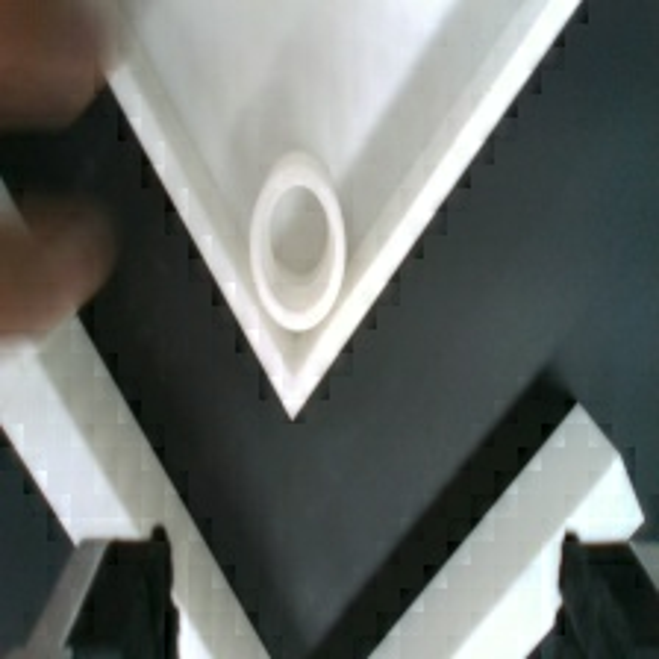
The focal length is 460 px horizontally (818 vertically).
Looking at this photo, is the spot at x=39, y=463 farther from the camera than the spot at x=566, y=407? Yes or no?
no
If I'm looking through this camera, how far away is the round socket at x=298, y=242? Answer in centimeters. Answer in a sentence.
The camera is 18.4 cm from the round socket at x=298, y=242.
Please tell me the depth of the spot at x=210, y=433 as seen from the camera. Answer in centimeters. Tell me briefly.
19.5 cm from the camera.
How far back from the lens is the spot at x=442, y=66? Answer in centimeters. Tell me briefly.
Close to 17.6 cm.
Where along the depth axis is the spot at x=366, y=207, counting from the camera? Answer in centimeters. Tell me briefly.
Somewhere near 18.3 cm.
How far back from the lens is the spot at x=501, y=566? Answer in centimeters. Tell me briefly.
Roughly 18.7 cm.
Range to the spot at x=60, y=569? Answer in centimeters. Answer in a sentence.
It's about 20.4 cm away.
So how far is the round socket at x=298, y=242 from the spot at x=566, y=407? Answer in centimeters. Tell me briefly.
Straight line: 12.2 cm.
